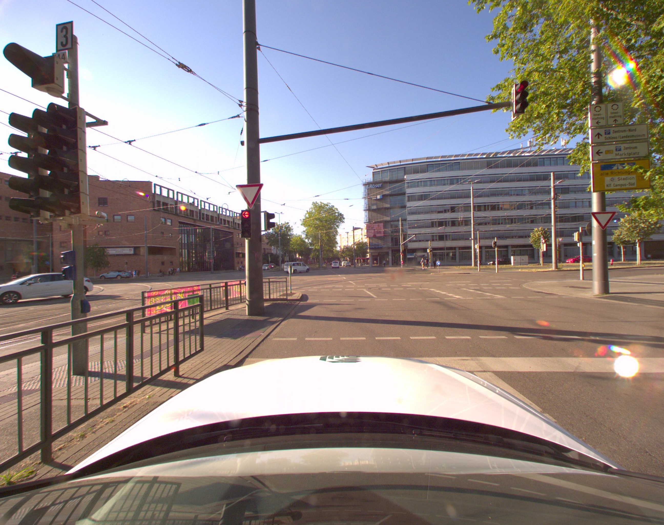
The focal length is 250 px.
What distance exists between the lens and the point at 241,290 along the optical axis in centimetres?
935

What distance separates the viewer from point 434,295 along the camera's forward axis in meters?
11.2

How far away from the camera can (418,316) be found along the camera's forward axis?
6846mm

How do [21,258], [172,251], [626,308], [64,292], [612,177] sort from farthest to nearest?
[172,251]
[21,258]
[64,292]
[612,177]
[626,308]

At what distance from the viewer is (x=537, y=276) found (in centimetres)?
1947

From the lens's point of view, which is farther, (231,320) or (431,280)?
(431,280)

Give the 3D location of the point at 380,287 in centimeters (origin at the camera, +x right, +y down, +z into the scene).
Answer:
(267, 156, 1500)

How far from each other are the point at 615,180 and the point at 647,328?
25.7 ft

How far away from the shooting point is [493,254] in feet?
192

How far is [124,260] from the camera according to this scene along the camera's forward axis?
2062 inches

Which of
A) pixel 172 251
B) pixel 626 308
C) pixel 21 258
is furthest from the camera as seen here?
pixel 172 251

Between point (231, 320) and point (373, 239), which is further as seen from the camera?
point (373, 239)

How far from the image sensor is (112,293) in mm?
16856

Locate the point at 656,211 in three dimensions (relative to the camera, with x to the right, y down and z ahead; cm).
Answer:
(1390, -211, 1079)

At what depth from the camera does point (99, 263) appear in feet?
151

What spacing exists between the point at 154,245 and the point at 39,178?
62.4m

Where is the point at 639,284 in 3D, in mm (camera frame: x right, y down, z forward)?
(15250, 1151, 12520)

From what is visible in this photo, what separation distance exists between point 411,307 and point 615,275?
21.3 metres

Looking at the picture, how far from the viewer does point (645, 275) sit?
17.2 metres

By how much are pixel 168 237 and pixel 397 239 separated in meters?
54.7

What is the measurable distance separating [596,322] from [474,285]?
923 centimetres

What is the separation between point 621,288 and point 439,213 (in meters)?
50.3
